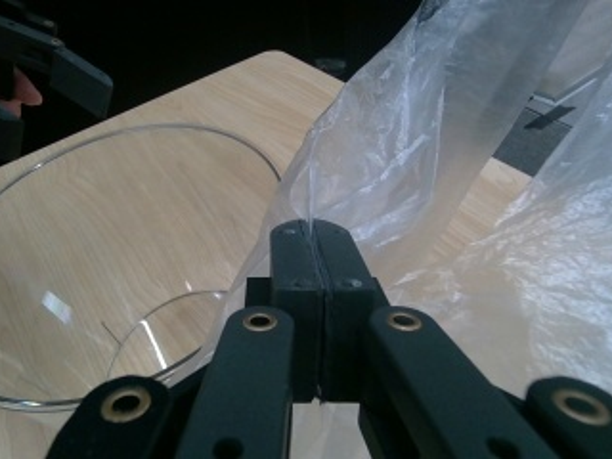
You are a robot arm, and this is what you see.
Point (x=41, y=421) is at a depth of 280 mm.
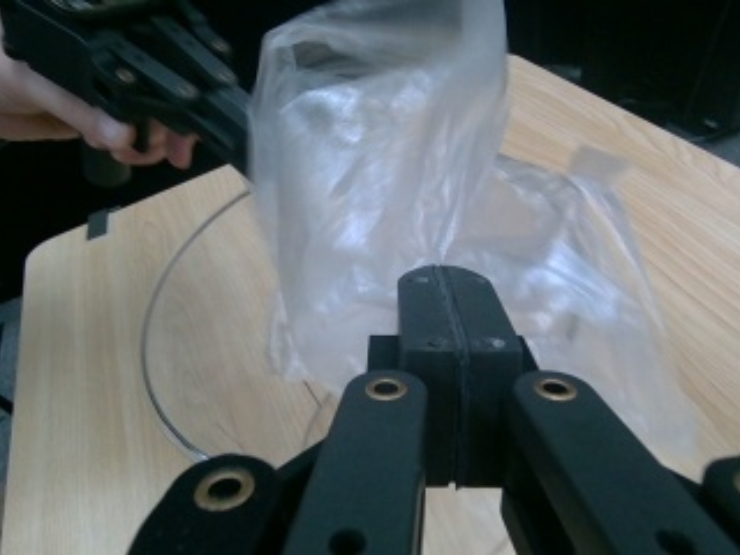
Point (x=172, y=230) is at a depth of 510 mm.
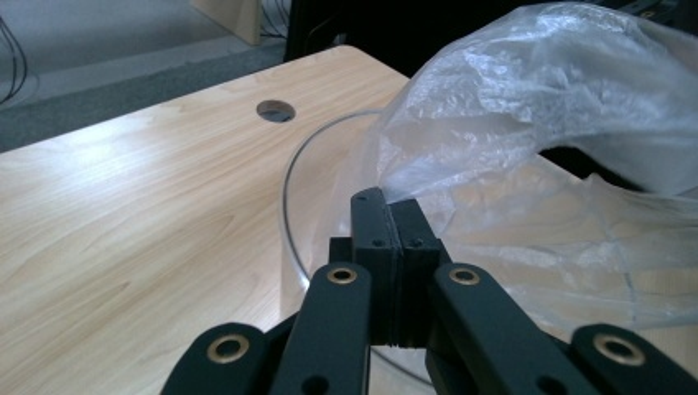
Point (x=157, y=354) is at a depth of 239 mm.
